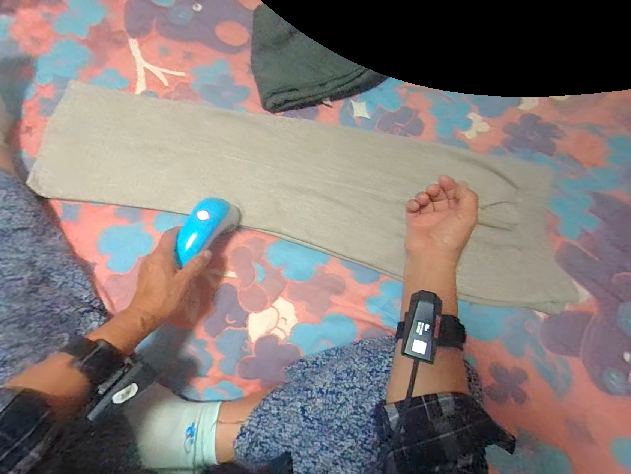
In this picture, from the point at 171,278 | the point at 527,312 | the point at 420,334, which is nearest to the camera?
the point at 420,334

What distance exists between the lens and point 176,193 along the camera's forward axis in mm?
518

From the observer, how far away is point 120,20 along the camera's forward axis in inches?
23.83

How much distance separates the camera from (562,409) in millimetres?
439

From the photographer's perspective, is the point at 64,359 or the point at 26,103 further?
the point at 26,103

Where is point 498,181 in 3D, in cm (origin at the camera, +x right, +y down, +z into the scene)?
(31.5, -9.5, 48.9)

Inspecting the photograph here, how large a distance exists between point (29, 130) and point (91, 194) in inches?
7.61

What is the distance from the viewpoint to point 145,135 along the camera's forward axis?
1.777 ft

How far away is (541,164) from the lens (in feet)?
1.665

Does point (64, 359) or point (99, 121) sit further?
point (99, 121)

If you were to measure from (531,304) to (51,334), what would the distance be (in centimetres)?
69.9

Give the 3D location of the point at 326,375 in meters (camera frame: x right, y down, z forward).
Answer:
(0.015, 0.189, 0.386)

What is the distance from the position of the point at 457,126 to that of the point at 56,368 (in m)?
0.694

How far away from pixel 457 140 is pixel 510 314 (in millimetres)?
326

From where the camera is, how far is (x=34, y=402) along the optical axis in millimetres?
264

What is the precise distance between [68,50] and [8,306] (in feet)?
1.742

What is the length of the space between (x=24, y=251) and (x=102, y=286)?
114 millimetres

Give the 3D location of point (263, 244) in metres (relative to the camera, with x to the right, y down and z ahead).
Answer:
(-0.092, 0.013, 0.496)

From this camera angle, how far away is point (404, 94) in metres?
0.563

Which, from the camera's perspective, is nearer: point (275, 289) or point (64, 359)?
point (64, 359)

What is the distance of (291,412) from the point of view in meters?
0.372

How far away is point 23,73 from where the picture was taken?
1.853 feet

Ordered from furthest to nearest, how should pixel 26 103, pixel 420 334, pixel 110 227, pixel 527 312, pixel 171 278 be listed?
pixel 26 103 > pixel 110 227 > pixel 527 312 > pixel 171 278 > pixel 420 334
